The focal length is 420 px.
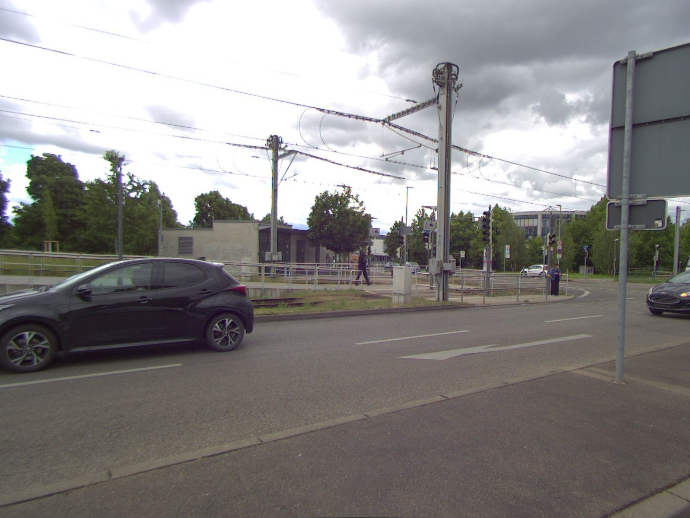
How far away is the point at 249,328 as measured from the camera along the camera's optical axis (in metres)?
7.34

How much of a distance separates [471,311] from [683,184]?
799 cm

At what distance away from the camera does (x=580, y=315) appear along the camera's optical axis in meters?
11.4

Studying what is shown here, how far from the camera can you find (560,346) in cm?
739

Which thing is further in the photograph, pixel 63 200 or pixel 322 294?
pixel 63 200

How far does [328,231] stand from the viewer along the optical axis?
35.8 m

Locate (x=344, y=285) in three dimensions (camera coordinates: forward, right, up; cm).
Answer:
(1942, -3, -119)

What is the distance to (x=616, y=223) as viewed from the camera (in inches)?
189

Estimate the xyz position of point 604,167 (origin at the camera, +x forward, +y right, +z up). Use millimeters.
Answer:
(5055, 3161, 1073)

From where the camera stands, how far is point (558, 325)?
9.62 meters

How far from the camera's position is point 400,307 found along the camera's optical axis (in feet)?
41.4

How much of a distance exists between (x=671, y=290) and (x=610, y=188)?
9.88 meters

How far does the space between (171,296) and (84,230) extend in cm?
3443

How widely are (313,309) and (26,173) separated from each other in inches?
1513

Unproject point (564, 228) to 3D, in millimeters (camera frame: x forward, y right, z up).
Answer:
(70007, 36842, 5007)

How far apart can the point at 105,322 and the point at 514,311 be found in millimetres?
10427

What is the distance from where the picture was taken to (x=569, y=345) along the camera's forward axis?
24.4ft

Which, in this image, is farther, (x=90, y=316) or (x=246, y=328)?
(x=246, y=328)

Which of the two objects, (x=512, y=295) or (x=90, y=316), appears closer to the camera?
(x=90, y=316)

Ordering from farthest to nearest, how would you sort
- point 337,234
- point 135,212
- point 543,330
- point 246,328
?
point 337,234
point 135,212
point 543,330
point 246,328

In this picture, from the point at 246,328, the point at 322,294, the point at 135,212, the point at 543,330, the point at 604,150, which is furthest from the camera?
the point at 135,212

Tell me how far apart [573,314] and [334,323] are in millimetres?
6824

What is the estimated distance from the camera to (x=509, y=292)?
63.3 ft
